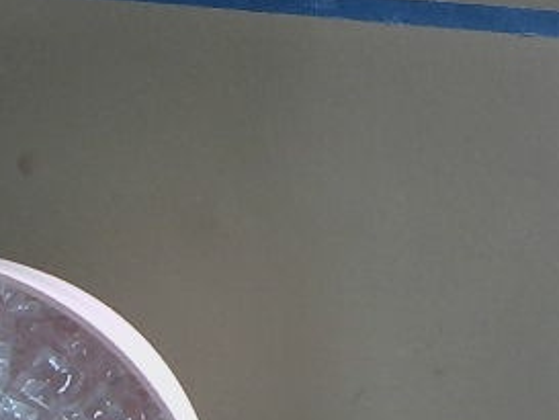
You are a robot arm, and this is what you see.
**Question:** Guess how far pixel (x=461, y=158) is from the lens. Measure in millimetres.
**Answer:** 363 mm.

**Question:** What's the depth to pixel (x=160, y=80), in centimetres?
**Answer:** 37 cm.

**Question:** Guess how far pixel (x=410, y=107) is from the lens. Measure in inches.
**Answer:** 14 in.

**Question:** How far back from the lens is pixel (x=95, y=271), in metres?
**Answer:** 0.38 m.

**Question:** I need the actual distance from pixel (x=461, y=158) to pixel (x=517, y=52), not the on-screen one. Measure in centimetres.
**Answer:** 5 cm.

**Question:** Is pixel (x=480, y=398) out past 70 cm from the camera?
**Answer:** No.

